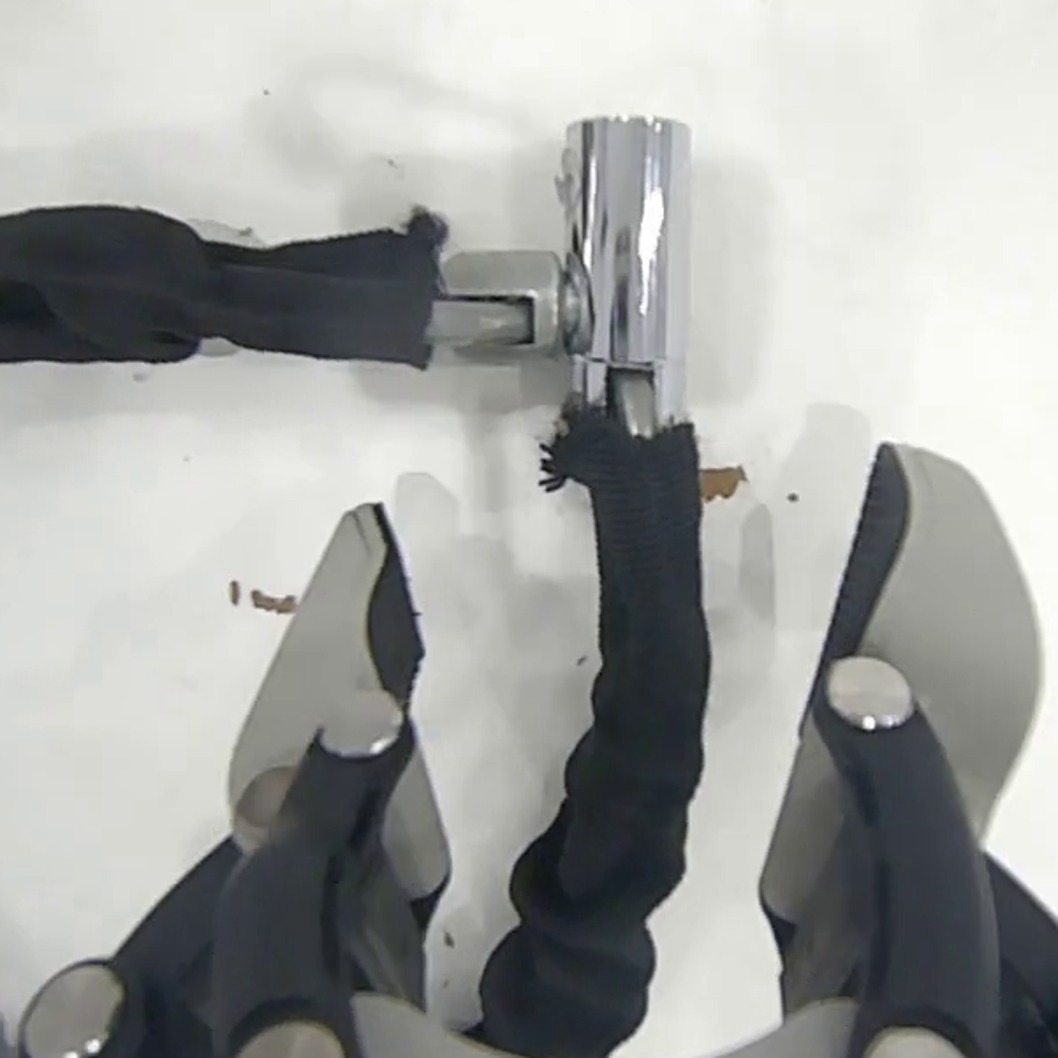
Question: The length of the silver cylinder at <622, 168> is what?
Answer: The object referred to as the silver cylinder at <622, 168> is roughly 1.6 inches long.

Question: Do you know how wide the silver cylinder at <622, 168> is?
Answer: From the image, the width of the silver cylinder at <622, 168> is estimated at 0.6 inches.

Question: depth of the silver cylinder at <622, 168>
Answer: Seen from the camera, the silver cylinder at <622, 168> lies at a depth of 4.5 inches.

